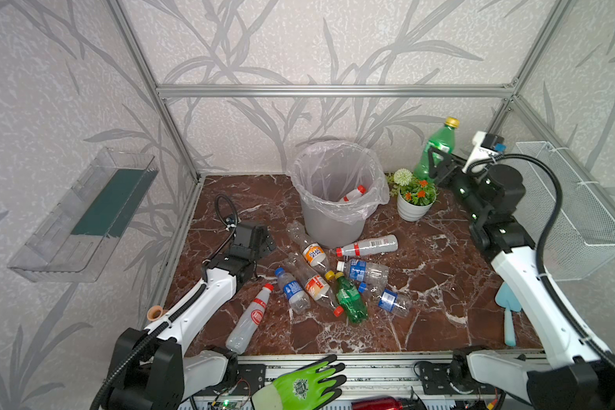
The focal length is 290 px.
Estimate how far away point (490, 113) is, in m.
1.05
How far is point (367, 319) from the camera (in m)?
0.85
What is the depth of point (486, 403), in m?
0.72
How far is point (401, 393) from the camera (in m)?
0.74
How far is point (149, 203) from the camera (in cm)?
96.4
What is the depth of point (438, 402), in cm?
72.3
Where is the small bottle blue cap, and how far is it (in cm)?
(294, 292), 85.2 cm
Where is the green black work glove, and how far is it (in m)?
(316, 384), 0.731 m
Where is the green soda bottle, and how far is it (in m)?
(349, 295), 0.861 m
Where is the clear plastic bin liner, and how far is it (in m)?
(342, 181), 1.023 m
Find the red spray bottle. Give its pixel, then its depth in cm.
(397, 405), 68.4 cm
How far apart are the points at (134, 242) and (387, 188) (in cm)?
79.8
